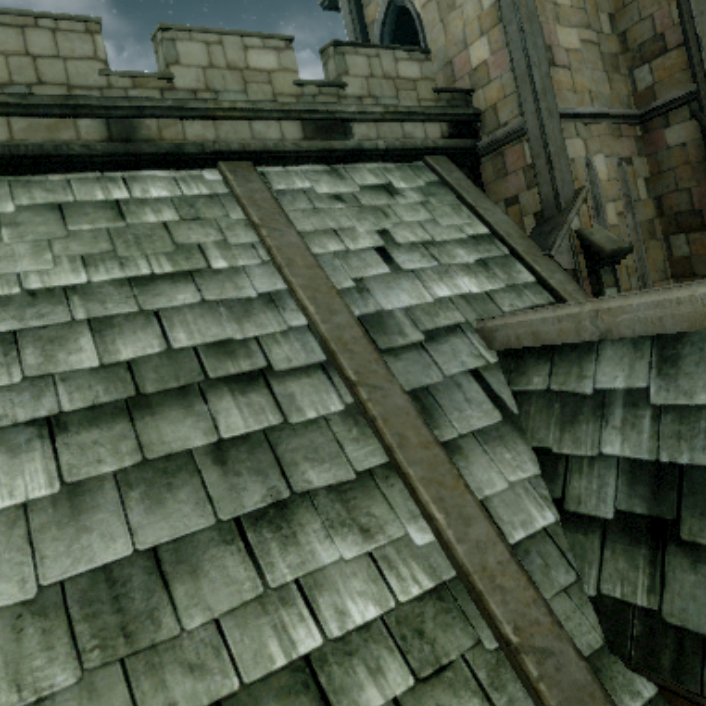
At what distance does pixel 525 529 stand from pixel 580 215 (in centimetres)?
632

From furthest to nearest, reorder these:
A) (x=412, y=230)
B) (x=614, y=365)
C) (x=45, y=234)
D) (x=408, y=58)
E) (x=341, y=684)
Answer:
(x=408, y=58), (x=412, y=230), (x=45, y=234), (x=614, y=365), (x=341, y=684)

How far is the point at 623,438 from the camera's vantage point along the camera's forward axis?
19.3 feet

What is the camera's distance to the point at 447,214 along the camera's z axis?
1032 centimetres

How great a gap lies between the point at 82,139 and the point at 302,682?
7.60 metres

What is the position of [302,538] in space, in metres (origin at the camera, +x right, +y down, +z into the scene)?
(-0.43, 1.69, 5.72)

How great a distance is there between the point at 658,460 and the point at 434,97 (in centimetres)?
876

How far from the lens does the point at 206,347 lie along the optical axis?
7075mm

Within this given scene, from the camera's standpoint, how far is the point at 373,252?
901 cm

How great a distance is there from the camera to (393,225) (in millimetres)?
9698

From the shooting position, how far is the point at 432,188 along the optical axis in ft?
35.7

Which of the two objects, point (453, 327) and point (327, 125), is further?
point (327, 125)

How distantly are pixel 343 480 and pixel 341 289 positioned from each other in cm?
300

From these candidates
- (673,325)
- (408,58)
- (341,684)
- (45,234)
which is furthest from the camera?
(408,58)

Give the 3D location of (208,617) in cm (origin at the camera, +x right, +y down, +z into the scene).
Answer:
(-113, 211, 512)

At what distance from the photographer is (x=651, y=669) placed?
5119 mm

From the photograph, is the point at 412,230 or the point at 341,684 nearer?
the point at 341,684

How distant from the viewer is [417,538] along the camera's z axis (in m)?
5.94

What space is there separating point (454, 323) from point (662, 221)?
6.56 m

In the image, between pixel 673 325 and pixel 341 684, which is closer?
pixel 341 684

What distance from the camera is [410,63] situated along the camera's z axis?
1131 centimetres

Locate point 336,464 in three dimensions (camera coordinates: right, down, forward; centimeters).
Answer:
(-14, 114, 633)

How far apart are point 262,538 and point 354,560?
0.87m
